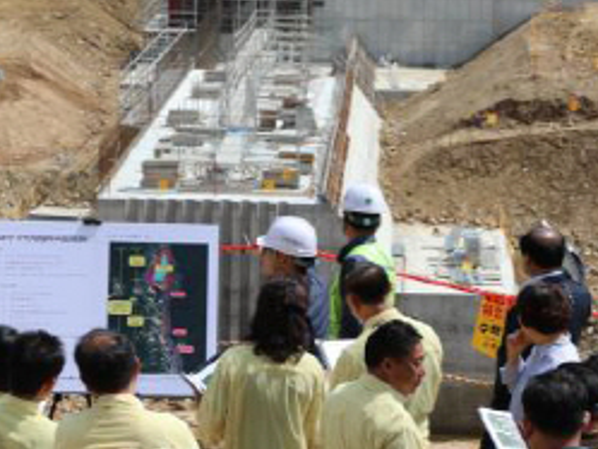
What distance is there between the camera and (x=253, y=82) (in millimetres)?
21714

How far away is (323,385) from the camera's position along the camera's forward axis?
6.71 metres

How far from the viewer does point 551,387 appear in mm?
5174

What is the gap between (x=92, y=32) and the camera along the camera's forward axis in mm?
36495

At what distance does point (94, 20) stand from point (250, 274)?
21701 mm

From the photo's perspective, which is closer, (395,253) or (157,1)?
(395,253)

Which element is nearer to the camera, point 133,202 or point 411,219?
point 133,202

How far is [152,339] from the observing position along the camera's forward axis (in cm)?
945

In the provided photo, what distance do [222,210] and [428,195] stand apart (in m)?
8.37

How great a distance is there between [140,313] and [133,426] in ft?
12.1

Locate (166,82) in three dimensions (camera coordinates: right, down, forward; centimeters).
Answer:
(-215, -230, 2642)

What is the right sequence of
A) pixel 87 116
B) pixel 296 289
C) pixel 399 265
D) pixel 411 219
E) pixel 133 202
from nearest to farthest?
pixel 296 289
pixel 133 202
pixel 399 265
pixel 411 219
pixel 87 116

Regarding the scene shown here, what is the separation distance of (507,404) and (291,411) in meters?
1.75

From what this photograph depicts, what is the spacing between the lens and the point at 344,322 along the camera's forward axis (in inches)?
351

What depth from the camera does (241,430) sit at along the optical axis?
22.0 feet

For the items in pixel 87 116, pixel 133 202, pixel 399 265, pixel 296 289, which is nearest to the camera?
pixel 296 289

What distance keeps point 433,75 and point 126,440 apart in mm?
25836

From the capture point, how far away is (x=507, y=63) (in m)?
28.3

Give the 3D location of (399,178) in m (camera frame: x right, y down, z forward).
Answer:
(1.51, -0.69, 24.45)

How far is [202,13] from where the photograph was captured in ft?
106

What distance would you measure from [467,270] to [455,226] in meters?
4.06

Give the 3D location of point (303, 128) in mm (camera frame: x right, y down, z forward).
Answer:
(60, -1226, 20756)
